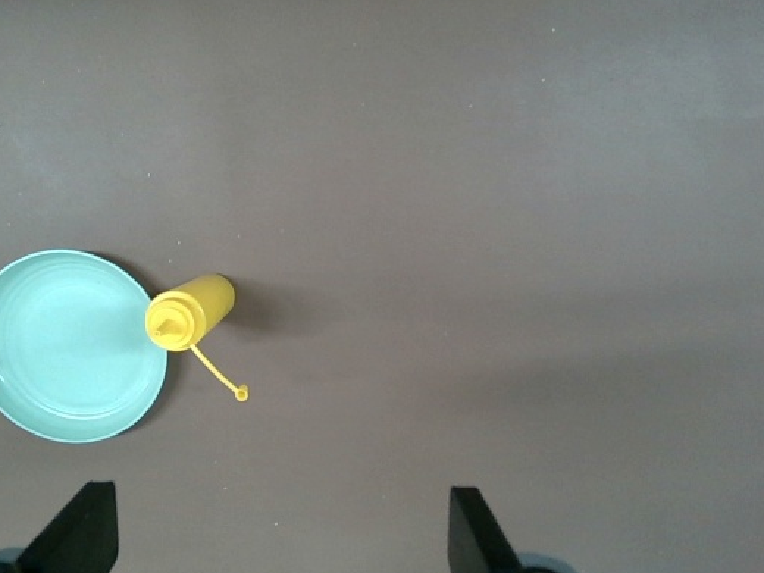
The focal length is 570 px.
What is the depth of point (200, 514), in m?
0.616
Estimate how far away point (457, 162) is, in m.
0.552
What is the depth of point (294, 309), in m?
0.578
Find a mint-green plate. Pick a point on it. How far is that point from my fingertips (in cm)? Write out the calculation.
Where the fingertips would meet: pixel (288, 498), depth ≈ 16.4 cm
Mint-green plate: pixel (68, 363), depth ≈ 58.5 cm
Forward = object depth - fingertip depth = 58.5 - 16.4 = 42.1 cm
Right of the fingertips ≈ -25.5 cm
Down from the fingertips ≈ 1.4 cm
Distance = sqrt(forward^2 + right^2 + down^2) = sqrt(42.1^2 + (-25.5)^2 + 1.4^2) = 49.2 cm
